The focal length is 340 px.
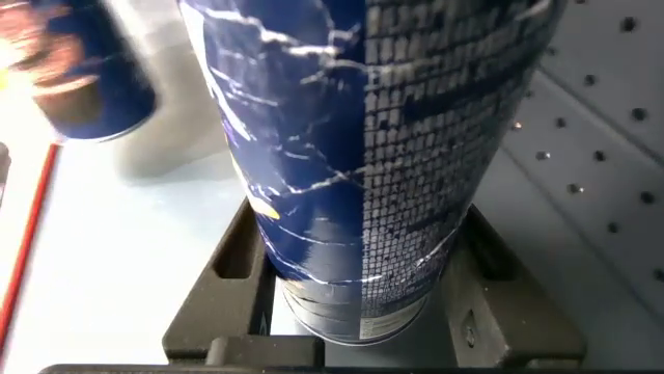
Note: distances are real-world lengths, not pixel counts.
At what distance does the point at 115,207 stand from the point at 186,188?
0.047 metres

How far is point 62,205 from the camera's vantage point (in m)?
0.223

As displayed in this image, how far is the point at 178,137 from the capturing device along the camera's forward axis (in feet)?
0.828

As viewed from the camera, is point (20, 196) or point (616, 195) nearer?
point (616, 195)

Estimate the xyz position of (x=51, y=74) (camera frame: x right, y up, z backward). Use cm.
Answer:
(-12.4, 5.0, -15.0)

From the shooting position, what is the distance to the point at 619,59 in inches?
5.32

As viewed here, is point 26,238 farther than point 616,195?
Yes

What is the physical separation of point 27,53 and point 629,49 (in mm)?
245

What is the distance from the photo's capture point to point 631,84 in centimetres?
13.4

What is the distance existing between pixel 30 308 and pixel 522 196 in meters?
0.283

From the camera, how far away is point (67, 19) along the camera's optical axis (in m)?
0.143

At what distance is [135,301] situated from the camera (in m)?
0.182

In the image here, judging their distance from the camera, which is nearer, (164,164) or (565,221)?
(565,221)

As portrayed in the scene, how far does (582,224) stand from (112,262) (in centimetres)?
26.1

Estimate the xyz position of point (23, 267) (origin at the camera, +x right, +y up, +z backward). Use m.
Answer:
(-0.179, -0.047, -0.196)

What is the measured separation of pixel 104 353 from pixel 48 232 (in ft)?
0.312

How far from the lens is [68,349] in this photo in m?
0.169

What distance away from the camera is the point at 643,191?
14.1cm

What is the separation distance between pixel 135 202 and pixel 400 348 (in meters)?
0.186

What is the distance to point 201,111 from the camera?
26.7 cm

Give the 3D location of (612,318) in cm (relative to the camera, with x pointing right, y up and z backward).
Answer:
(13.1, -6.1, -15.6)
